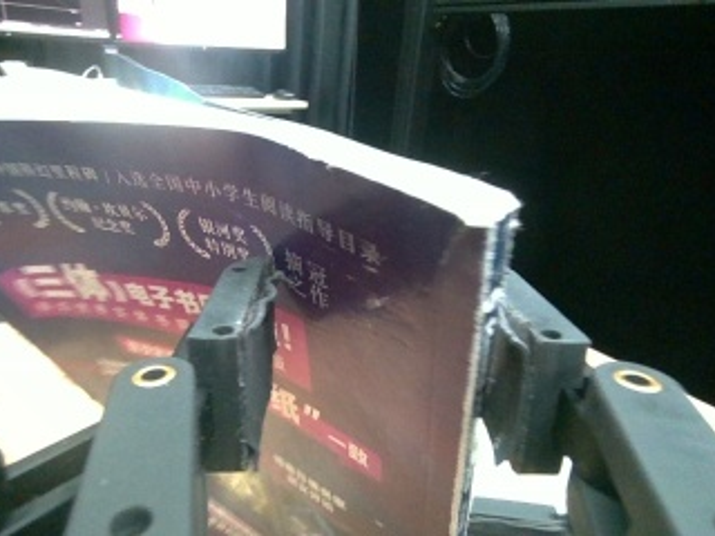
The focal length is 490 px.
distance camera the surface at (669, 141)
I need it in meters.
About 1.144 m from the camera.
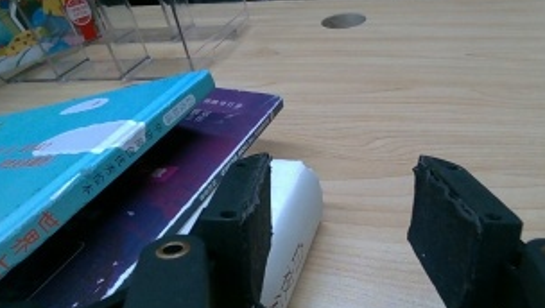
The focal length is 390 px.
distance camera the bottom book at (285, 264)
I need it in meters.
About 0.151 m from the camera.
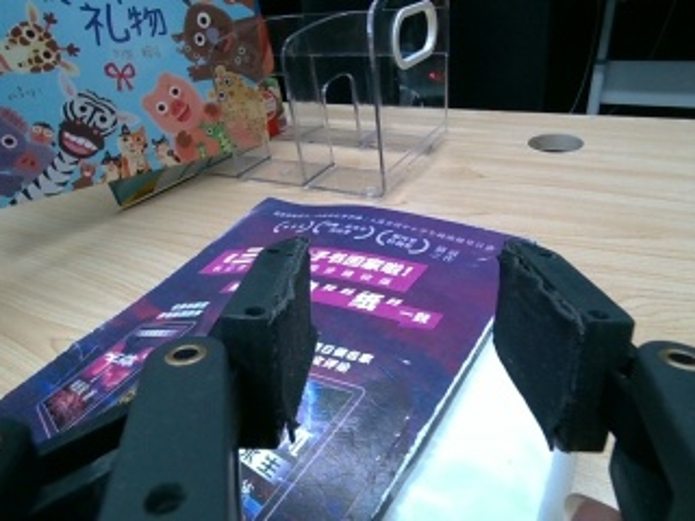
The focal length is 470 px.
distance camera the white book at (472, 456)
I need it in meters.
About 0.146 m from the camera.
